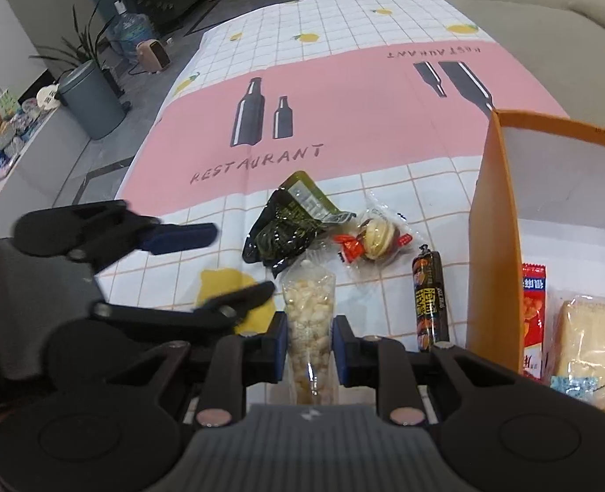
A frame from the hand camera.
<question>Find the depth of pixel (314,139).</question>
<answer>Roughly 36.2 cm</answer>
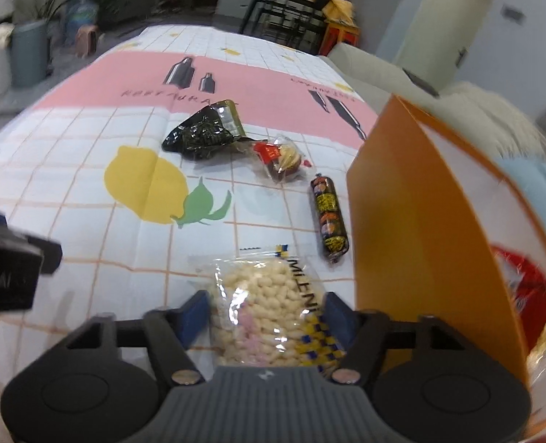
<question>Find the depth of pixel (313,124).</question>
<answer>Roughly 37.7 cm</answer>
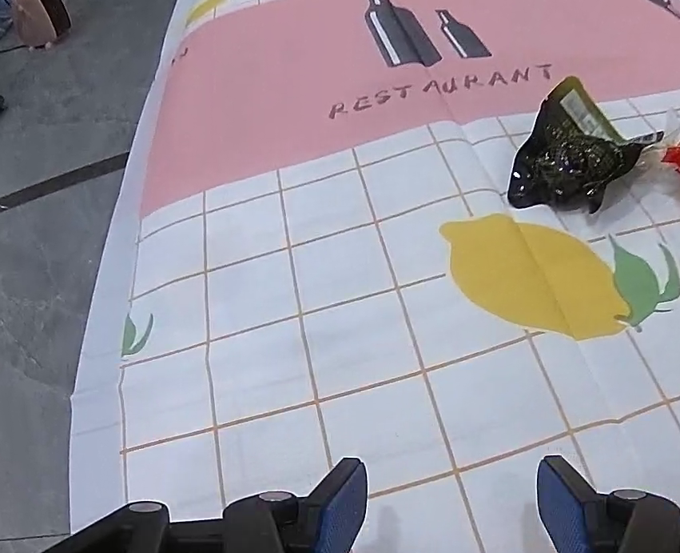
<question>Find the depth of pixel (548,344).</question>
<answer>Roughly 24.5 cm</answer>
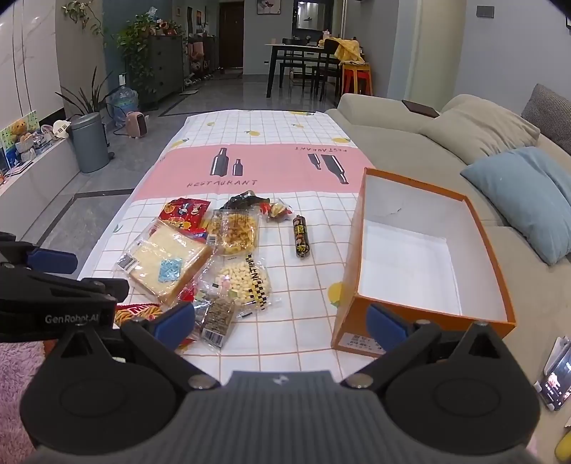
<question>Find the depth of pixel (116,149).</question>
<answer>Roughly 176.7 cm</answer>
